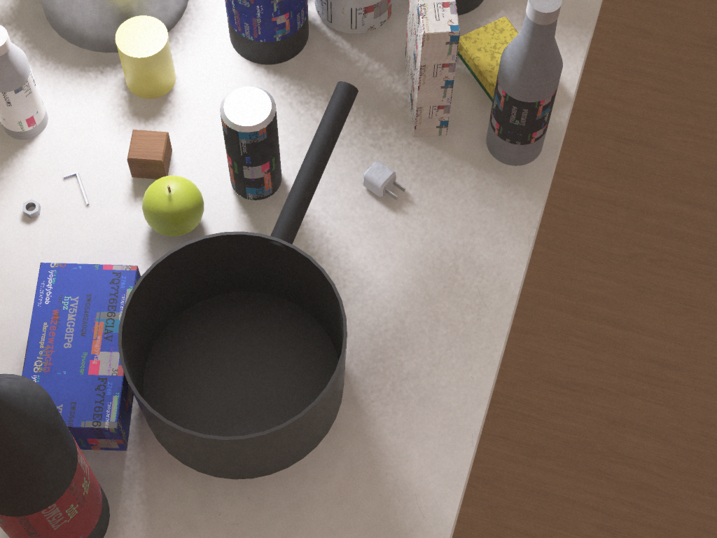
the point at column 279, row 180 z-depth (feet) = 4
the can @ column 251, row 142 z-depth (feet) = 4
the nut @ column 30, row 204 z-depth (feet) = 4
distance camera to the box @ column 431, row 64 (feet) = 4
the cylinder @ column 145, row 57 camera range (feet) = 4
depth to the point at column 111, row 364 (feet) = 4
